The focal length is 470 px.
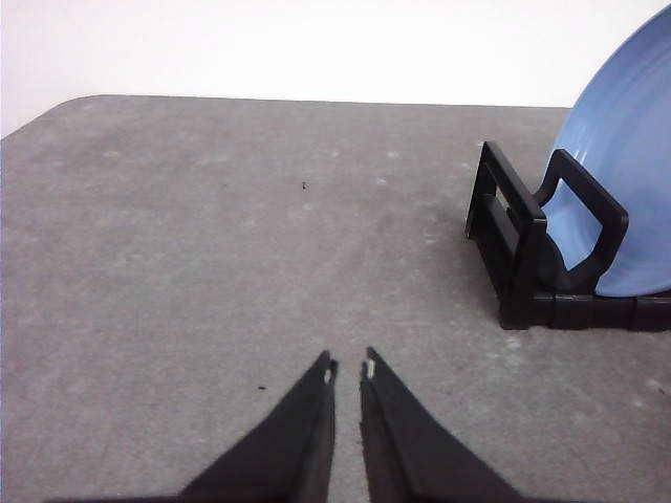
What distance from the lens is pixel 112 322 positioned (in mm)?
298

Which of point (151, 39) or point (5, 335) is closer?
point (5, 335)

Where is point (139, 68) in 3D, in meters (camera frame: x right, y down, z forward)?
(-0.301, -0.262, 0.689)

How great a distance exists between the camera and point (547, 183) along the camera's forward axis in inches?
14.39

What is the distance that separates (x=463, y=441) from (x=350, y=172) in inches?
12.74

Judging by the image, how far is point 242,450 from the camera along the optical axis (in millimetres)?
79

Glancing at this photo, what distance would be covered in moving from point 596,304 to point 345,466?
18.4 cm

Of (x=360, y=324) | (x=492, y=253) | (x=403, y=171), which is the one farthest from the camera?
(x=403, y=171)

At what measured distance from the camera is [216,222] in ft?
1.326

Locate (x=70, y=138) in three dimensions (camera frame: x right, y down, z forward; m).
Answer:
(-0.322, -0.130, 0.555)

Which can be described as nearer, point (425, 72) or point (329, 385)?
point (329, 385)

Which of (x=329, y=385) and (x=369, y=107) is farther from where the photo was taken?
(x=369, y=107)

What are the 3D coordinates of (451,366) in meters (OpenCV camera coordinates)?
(0.059, 0.067, 0.276)

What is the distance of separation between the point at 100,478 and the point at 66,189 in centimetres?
32.3

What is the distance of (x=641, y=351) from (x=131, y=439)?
28.9 centimetres

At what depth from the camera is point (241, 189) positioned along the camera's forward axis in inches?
18.05

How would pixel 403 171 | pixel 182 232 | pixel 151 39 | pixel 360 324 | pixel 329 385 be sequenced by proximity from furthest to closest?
pixel 151 39 → pixel 403 171 → pixel 182 232 → pixel 360 324 → pixel 329 385

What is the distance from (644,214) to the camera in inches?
12.53

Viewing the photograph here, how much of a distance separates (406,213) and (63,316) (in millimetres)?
274

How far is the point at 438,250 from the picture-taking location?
1.237 ft

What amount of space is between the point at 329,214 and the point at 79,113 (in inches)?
16.83

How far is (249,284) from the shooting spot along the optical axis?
33.4cm

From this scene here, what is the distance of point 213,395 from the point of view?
253 millimetres
